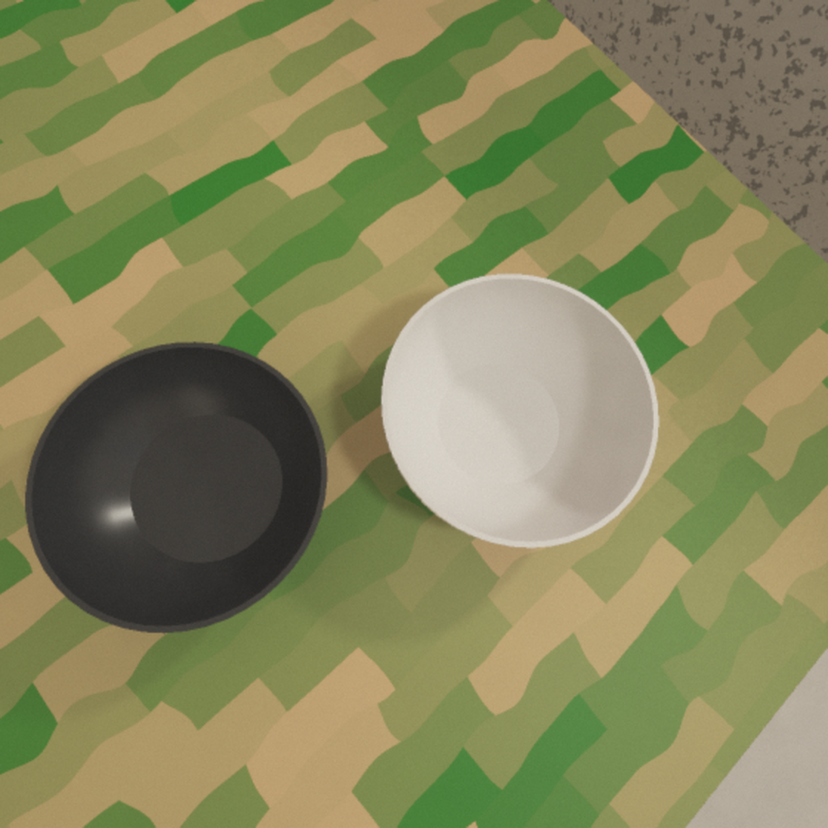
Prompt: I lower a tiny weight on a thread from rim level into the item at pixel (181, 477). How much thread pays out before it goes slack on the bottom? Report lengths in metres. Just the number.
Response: 0.04

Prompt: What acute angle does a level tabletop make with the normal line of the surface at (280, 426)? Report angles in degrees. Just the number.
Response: 44

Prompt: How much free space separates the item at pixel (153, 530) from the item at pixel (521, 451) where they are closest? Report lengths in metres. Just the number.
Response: 0.03

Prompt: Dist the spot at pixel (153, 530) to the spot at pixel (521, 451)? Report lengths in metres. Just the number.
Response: 0.22

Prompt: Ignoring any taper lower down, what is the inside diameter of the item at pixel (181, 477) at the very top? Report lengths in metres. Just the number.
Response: 0.14

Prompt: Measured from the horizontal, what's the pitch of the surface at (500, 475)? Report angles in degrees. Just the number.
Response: 0

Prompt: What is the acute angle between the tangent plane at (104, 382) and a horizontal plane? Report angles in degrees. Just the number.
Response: 77

